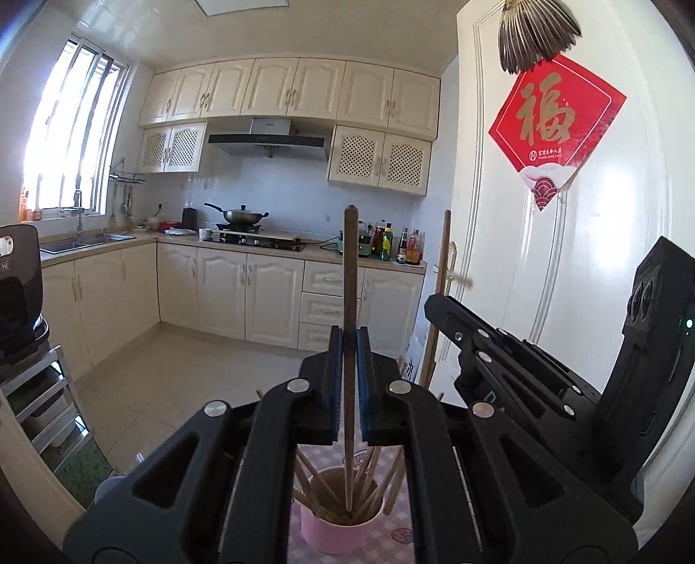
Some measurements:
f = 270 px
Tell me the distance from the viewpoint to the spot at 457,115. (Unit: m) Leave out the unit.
1.44
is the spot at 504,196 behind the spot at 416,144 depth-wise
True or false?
false
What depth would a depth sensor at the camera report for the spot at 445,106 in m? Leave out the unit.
1.63
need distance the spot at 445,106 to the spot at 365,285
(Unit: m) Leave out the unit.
1.44
